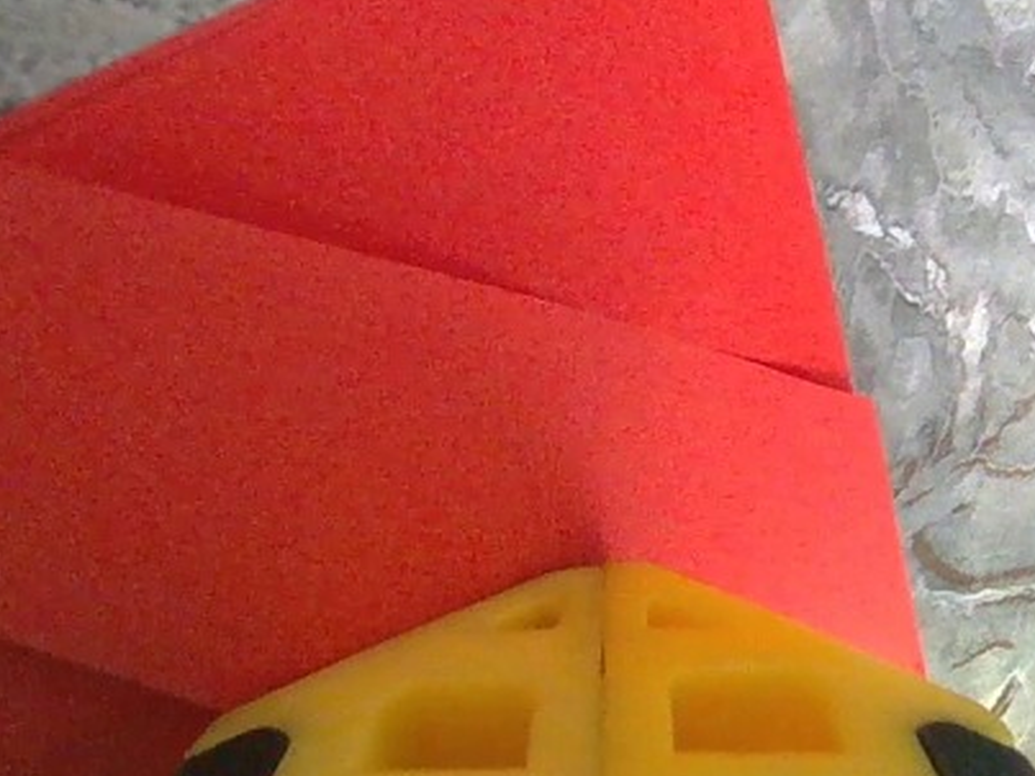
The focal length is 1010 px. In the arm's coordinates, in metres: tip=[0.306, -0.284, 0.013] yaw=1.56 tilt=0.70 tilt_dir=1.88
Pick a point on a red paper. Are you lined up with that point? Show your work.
Red paper: at (527, 98)
Going straight down, the gripper lands at: (591, 622)
Error right in the picture ≈ -0.008 m
Error up in the picture ≈ 0.049 m
Picture right, in the arm's axes = (cos(yaw), sin(yaw)) = (cos(1.56), sin(1.56)) = (0.011, 1.000)
Picture up, in the arm's axes = (-sin(yaw), cos(yaw)) = (-1.000, 0.011)
Move = error right × picture right + error up × picture up = -0.008 × (0.011, 1.000) + 0.049 × (-1.000, 0.011) = (-0.049, -0.007) m
Target = tip + move = (0.306, -0.284) + (-0.049, -0.007) = (0.257, -0.291) m
Length of the move = √((-0.049)² + (-0.007)²) = 0.049 m
Lined up (within 0.02 m)? 0.049 ≥ 0.02, so no
